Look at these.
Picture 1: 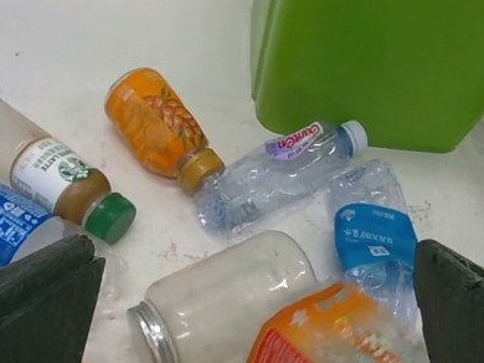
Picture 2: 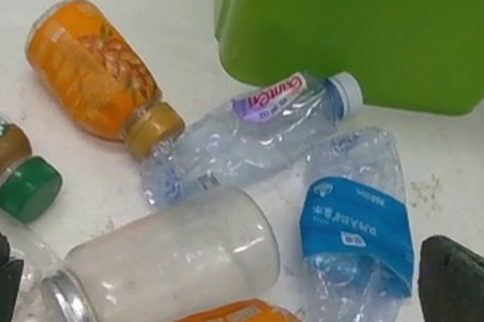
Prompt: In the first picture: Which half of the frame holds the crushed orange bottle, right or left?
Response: left

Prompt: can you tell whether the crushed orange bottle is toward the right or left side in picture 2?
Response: left

